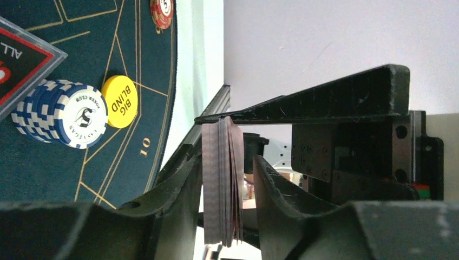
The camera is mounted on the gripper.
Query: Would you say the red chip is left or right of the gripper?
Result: left
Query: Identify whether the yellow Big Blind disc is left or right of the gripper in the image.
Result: left
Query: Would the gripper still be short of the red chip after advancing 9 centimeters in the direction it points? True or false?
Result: true
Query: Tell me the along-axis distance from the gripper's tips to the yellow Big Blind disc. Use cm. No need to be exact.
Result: 9 centimeters
